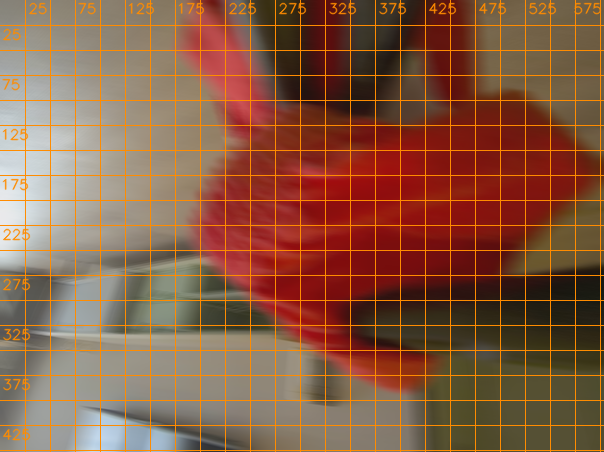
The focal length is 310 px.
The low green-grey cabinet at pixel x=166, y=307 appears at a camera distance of one hundred forty-five centimetres.
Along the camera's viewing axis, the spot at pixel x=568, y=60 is sixty-two centimetres out.
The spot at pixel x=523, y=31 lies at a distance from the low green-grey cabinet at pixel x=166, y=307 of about one hundred fifty-six centimetres.
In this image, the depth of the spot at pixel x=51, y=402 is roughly two hundred thirty-three centimetres.
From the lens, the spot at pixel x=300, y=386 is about one hundred twenty-eight centimetres away.
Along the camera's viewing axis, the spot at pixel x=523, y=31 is fifty-seven centimetres out.
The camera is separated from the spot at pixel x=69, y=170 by one hundred twenty centimetres.
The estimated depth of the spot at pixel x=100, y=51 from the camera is seventy-two centimetres.
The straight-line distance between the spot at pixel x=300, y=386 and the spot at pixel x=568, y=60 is one hundred thirty-six centimetres.
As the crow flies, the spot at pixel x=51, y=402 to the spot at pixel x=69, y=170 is two hundred ten centimetres.
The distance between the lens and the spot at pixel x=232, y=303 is one hundred forty centimetres.
